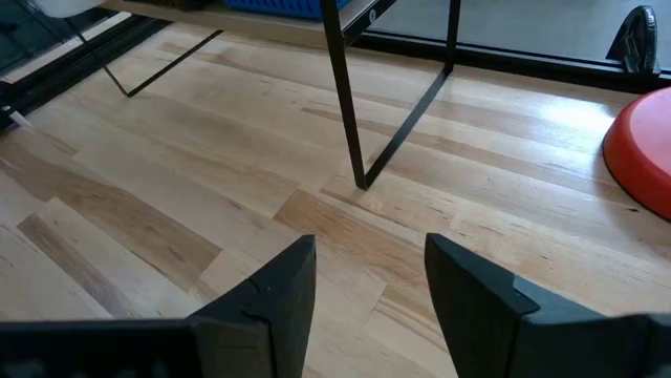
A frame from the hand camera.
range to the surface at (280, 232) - 29.2 cm.
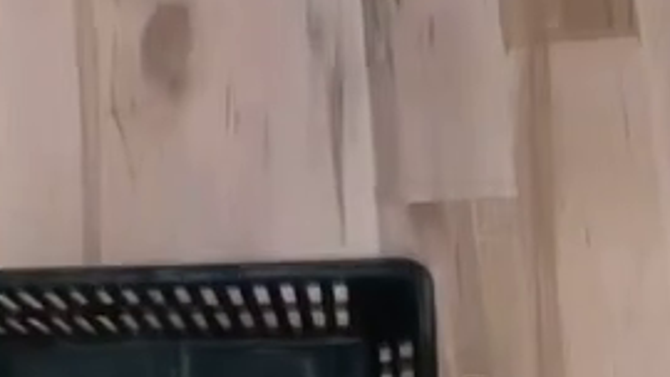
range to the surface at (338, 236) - 25.4 cm.
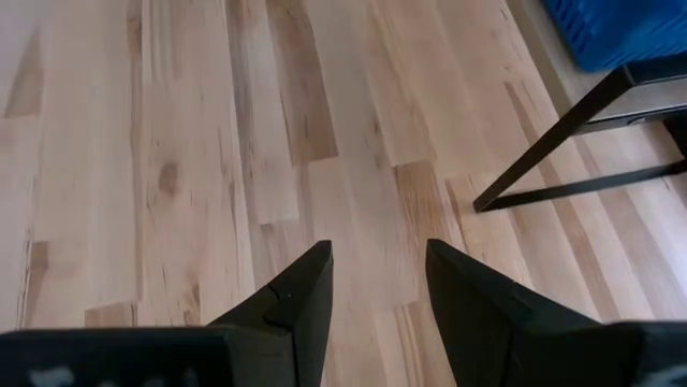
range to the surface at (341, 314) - 27.4 cm.
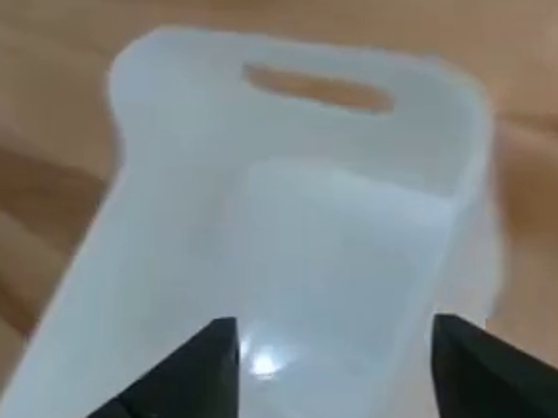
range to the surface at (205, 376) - 7.9 cm.
